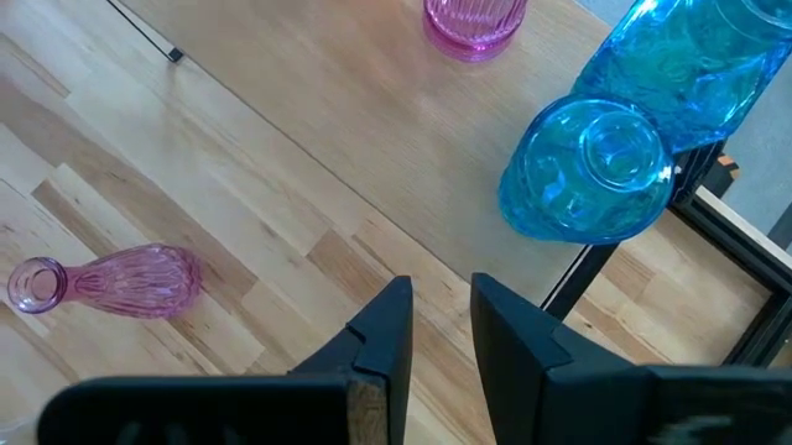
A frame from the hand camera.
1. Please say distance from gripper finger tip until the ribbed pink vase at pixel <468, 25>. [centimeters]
19.1 cm.
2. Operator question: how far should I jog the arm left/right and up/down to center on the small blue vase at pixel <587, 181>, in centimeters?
Right 6.4 cm, up 1.4 cm.
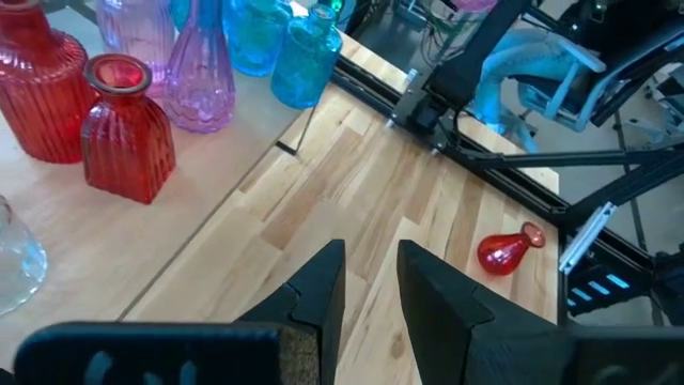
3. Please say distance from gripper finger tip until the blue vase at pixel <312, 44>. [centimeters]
31.6 cm.
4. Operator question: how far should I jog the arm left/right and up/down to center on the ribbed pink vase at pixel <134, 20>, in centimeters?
Left 19.0 cm, up 9.5 cm.
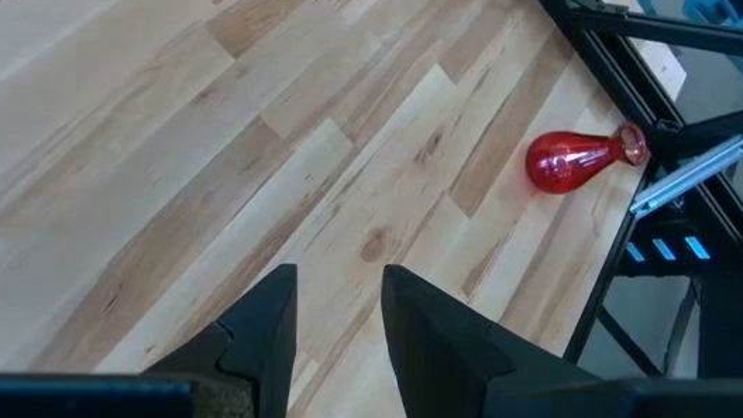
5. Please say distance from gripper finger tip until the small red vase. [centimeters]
44.9 cm.
